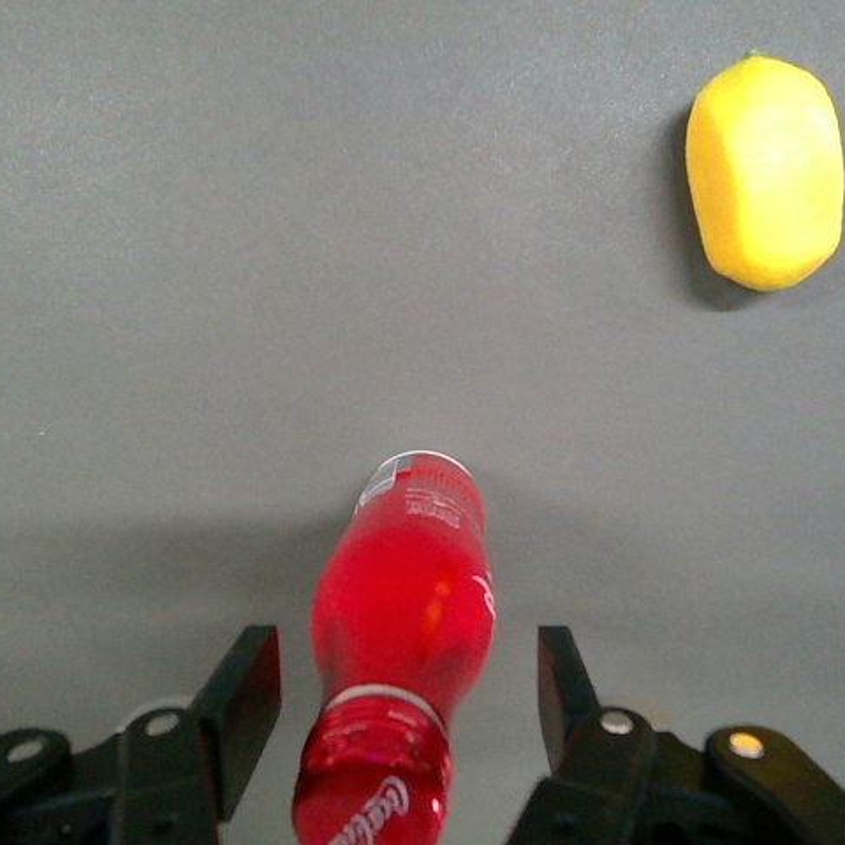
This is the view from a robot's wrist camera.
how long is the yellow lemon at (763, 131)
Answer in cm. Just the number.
8.2
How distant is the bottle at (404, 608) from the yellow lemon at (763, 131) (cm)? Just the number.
20.4
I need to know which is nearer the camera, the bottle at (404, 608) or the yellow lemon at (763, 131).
bottle
